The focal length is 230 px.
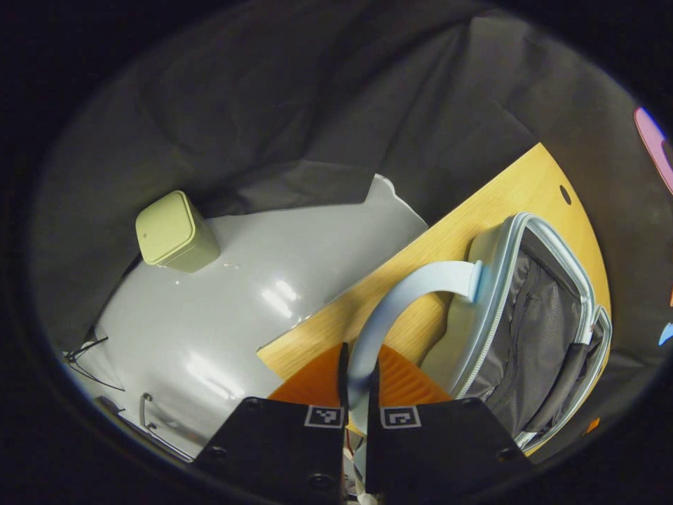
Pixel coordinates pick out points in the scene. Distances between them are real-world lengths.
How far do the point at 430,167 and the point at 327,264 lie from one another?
0.60 m

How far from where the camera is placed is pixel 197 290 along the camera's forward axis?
0.75m

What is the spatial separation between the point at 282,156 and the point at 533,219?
647 millimetres

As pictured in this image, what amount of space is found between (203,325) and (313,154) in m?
0.81

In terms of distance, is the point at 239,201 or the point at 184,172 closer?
the point at 184,172

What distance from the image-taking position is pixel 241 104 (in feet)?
0.99

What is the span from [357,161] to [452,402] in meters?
0.83

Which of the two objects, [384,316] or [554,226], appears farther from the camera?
[554,226]

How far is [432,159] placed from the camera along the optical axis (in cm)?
72.5

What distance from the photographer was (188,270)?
706mm

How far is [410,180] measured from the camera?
901mm

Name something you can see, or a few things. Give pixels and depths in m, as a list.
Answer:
- open grey-lined suitcase (530,330): 0.134 m
- pale blue looped handle (404,292): 0.121 m

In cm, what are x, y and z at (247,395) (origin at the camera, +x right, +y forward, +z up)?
(-37.4, 67.0, -63.0)

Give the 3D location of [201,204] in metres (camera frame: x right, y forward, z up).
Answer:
(-0.500, 0.702, 0.198)

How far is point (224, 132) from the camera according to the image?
0.36 m

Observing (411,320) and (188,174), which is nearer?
(411,320)

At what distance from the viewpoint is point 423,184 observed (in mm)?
870

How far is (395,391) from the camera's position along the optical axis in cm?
8.3
